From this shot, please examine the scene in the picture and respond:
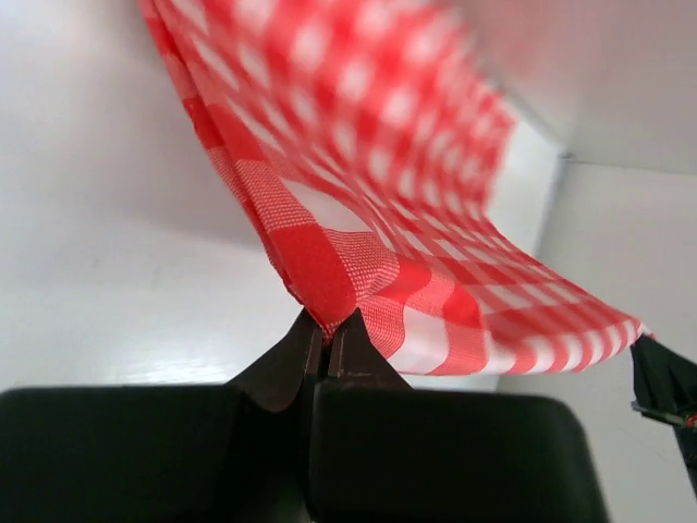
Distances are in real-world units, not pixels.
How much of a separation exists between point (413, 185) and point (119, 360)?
35.5cm

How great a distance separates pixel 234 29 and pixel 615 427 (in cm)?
88.7

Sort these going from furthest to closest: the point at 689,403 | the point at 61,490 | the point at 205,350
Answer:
the point at 689,403
the point at 205,350
the point at 61,490

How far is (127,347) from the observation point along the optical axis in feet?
1.08

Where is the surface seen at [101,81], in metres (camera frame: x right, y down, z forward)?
(-0.162, -0.121, 0.277)

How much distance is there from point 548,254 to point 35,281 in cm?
88.4

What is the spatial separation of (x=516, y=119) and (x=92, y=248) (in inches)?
24.63

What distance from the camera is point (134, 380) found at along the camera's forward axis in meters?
0.34

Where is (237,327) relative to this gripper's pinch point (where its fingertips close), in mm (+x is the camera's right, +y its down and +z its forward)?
(-96, 41, 247)

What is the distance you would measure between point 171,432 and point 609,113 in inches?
28.16

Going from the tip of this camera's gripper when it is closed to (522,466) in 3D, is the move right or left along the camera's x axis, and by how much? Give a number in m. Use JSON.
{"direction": "right", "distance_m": 0.018}

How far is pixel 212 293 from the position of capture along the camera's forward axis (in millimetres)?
371

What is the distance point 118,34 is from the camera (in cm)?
27.8

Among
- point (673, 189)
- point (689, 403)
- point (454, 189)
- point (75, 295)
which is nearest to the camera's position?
point (75, 295)

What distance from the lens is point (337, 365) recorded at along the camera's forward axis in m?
0.09

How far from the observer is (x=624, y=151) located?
28.76 inches

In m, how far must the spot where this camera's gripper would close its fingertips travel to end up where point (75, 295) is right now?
0.23

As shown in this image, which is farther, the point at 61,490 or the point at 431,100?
the point at 431,100

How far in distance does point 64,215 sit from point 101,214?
0.02 metres

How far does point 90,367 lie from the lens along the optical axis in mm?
315

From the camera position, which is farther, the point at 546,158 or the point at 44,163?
the point at 546,158

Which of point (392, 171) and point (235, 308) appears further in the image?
point (392, 171)

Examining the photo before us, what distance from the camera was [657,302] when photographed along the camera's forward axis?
76.1 cm

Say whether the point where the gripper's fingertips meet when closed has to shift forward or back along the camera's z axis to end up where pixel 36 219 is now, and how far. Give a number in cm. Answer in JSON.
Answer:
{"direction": "forward", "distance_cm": 12.1}

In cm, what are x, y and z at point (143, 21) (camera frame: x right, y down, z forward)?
(-13.9, -16.5, 28.5)

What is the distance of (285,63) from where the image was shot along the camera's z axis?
359 millimetres

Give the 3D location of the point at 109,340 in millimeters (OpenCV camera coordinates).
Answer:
(-180, 56, 319)
